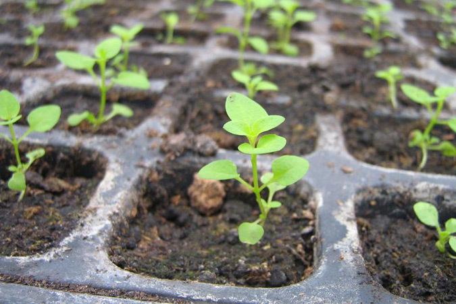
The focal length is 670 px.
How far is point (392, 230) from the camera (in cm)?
15.8
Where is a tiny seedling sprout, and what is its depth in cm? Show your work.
Pixel: (253, 147)
Endpoints: (245, 96), (260, 239)
Size in pixels = sqrt((260 - 245)^2 + (239 - 96)^2) = 144 px
Real size: about 3.1 cm
Depth = focal length * real size / size in pixels = 670 * 3.1 / 144 = 14.4 cm
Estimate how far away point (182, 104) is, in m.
0.20
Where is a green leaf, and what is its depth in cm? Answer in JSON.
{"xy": [264, 145], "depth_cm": 13.9}
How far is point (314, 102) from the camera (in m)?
0.20
